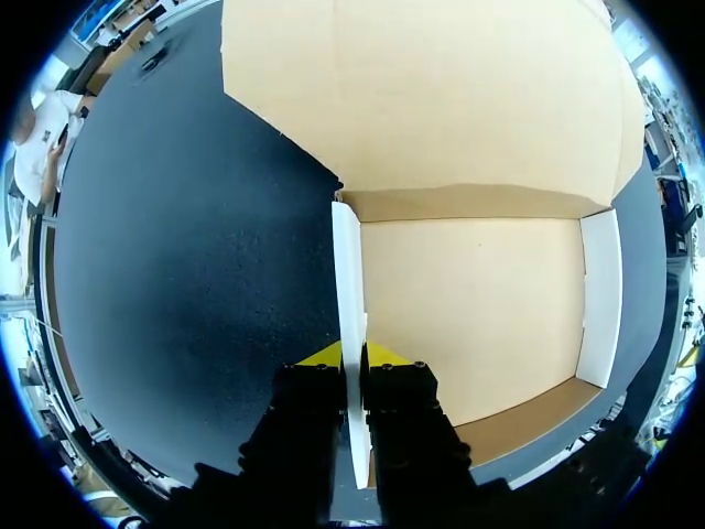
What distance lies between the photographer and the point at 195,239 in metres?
0.12

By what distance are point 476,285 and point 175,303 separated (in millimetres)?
189

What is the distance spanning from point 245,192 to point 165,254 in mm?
73

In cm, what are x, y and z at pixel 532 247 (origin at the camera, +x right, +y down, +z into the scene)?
(11.9, -0.8, 12.2)

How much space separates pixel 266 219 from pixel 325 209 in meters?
0.03

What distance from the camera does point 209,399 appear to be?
11.4 centimetres

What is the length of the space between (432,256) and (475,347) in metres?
0.06

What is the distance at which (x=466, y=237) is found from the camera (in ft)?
0.41

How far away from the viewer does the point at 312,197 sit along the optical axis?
0.393ft

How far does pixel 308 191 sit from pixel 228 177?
5.4cm

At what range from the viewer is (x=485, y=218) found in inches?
4.88

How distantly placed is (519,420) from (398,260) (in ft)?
0.51

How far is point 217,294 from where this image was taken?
4.64 inches

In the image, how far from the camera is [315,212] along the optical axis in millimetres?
119

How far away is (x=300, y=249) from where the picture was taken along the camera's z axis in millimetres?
119

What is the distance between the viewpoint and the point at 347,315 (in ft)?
0.26

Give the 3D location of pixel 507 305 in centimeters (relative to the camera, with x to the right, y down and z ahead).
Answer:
(9.6, 2.9, 12.1)

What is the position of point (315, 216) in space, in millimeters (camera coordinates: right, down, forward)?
(-20, -22, 119)
